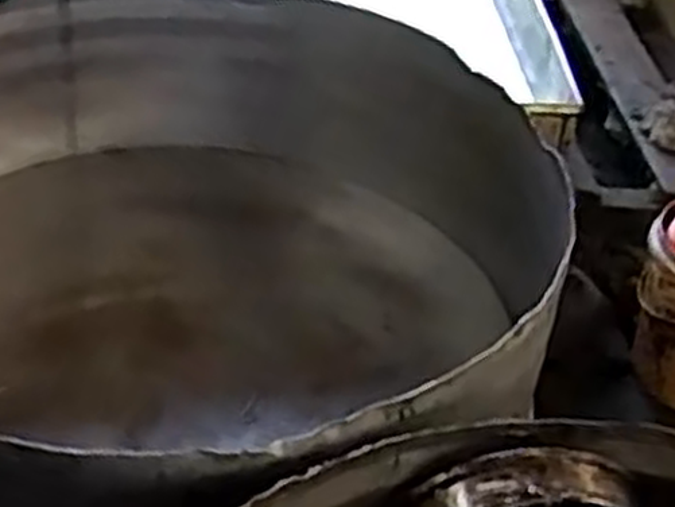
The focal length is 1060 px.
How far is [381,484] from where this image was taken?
601mm

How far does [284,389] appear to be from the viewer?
2.998ft

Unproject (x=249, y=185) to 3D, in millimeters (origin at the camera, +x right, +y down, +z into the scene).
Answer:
(-89, -69, 1082)

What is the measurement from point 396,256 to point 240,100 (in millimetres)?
217

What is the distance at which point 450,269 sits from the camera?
1001 millimetres

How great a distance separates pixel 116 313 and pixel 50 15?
282mm

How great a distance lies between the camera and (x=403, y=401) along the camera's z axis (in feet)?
1.997

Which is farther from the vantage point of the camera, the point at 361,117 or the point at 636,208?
the point at 636,208

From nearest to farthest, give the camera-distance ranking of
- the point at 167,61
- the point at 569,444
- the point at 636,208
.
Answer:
the point at 569,444, the point at 167,61, the point at 636,208

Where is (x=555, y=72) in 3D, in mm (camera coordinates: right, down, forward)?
(268, -222, 1280)

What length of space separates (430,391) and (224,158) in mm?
543

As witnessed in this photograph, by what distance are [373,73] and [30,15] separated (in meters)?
0.323

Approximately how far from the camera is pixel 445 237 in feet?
3.357

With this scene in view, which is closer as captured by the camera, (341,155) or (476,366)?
(476,366)

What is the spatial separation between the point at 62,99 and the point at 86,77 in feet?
0.109

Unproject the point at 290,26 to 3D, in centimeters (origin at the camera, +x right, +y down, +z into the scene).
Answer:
(-4.7, -22.5, 104.5)

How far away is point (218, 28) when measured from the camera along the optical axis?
1.042m

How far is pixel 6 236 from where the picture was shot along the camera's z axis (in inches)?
38.30

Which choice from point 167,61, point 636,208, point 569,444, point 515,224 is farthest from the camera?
point 636,208

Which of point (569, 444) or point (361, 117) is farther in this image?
point (361, 117)

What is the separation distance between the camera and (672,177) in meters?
1.315

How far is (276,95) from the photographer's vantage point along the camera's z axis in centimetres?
104.8

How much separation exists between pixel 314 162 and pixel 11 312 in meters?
0.330
